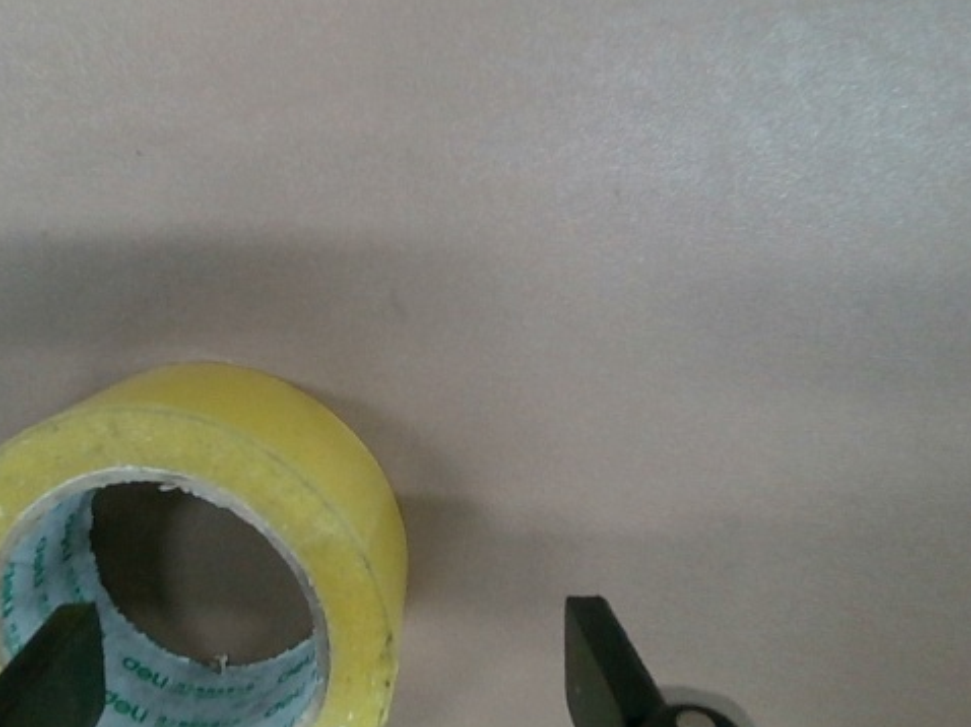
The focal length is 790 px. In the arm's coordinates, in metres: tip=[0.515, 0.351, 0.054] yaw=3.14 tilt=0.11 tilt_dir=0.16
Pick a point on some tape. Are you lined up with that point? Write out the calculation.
Tape: at (321, 508)
Where the gripper would land: (335, 614)
Gap right in the picture ~ -0.002 m
Gap up in the picture ~ 0.024 m
Picture right, in the arm's axes = (cos(yaw), sin(yaw)) = (cos(3.14), sin(3.14)) = (-1.000, 0.002)
Picture up, in the arm's axes = (-sin(yaw), cos(yaw)) = (-0.002, -1.000)
Move = gap right * picture right + gap up * picture up = -0.002 * (-1.000, 0.002) + 0.024 * (-0.002, -1.000) = (0.002, -0.024) m
Target = tip + move = (0.515, 0.351) + (0.002, -0.024) = (0.517, 0.327) m
Length of the move = sqrt(0.002**2 + (-0.024)**2) = 0.024 m
Lined up (within 0.02 m)? 0.024 >= 0.02, so no
